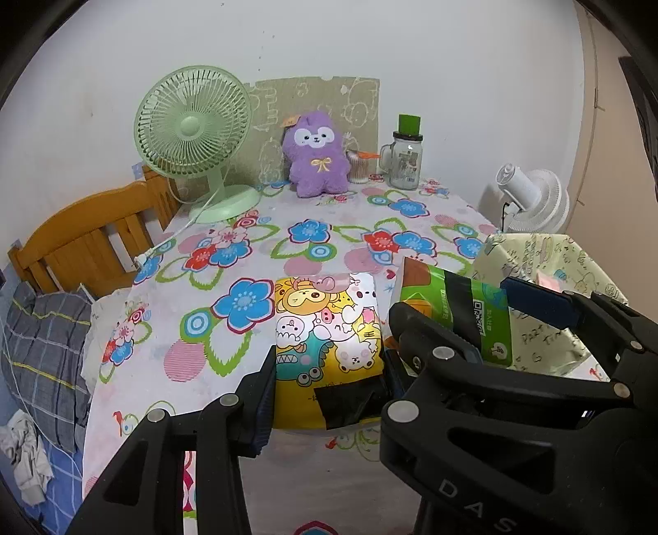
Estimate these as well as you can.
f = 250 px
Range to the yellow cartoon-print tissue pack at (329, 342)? 10.8 centimeters
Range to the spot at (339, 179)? 53.4 centimeters
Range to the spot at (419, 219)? 46.0 centimeters
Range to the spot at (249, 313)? 29.6 centimeters
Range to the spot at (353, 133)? 58.9 centimeters
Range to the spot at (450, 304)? 12.3 centimeters
